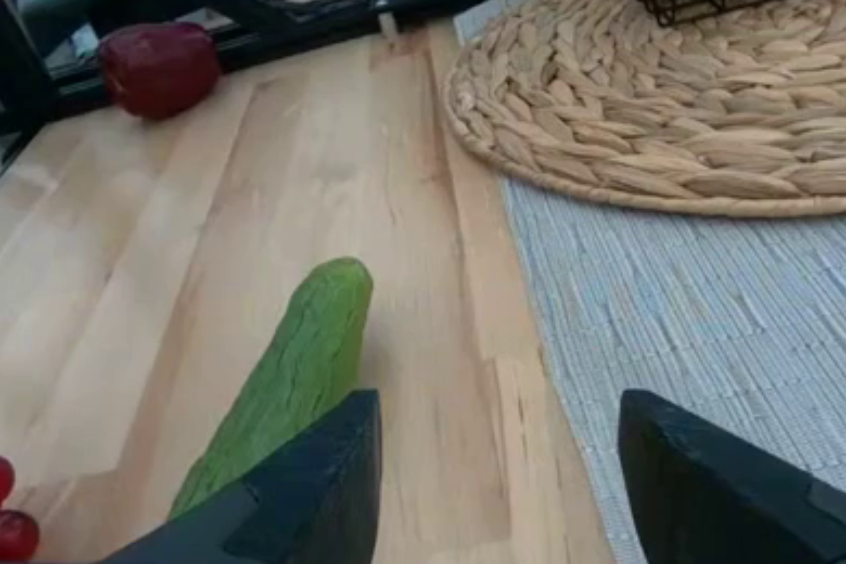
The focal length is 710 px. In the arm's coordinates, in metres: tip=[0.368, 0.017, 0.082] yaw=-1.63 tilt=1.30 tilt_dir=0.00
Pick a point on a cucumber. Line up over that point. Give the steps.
Cucumber: pixel (287, 378)
Where the gripper would land: below the image
Offset right in the image ≈ -0.075 m
Offset up in the image ≈ 0.086 m
Image right, in the arm's axes = (cos(yaw), sin(yaw)) = (cos(-1.63), sin(-1.63)) = (-0.059, -0.998)
Image up, in the arm's axes = (-sin(yaw), cos(yaw)) = (0.998, -0.059)
Move = offset right * image right + offset up * image up = -0.075 * (-0.059, -0.998) + 0.086 * (0.998, -0.059) = (0.090, 0.070) m
New position = tip + move = (0.368, 0.017) + (0.090, 0.070) = (0.458, 0.087) m
Distance to move = sqrt(0.090^2 + 0.070^2) = 0.114 m
Lined up before the move (within 0.02 m)? 0.114 >= 0.02, so no
